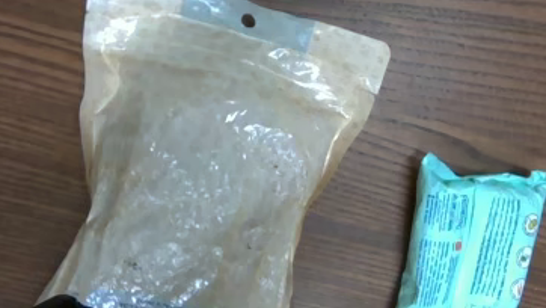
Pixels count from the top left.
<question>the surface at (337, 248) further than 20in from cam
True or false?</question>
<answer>false</answer>
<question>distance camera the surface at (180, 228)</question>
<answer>9.9in</answer>
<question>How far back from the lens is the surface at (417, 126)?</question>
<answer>11.4in</answer>
